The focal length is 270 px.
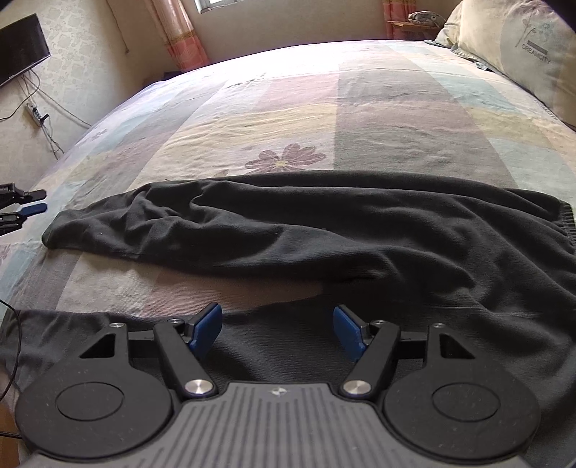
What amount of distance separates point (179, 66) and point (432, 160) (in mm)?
2515

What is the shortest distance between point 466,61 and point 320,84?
2.144 ft

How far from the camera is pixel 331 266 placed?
0.191 meters

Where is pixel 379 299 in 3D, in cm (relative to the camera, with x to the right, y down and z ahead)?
(6.7, 3.5, 17.3)

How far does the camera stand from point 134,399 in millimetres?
44

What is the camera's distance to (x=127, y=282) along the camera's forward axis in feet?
0.871

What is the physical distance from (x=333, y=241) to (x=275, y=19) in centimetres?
239.9

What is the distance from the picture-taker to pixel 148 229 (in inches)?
11.35

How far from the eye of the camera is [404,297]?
17.0 cm

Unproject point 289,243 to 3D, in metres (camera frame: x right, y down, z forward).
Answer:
(0.008, -0.004, 0.218)

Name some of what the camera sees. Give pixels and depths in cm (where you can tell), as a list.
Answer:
- patchwork bedspread (360,107): 40.4 cm
- wall-mounted screen (21,47)

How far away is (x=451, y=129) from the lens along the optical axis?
1.043ft

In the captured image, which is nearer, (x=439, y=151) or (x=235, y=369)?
(x=235, y=369)

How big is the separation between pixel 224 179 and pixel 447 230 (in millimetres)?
266

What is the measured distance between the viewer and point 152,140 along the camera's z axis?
1.753 feet

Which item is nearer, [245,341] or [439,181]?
[245,341]

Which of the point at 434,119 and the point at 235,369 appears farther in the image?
the point at 434,119

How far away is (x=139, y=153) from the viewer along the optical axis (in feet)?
1.655
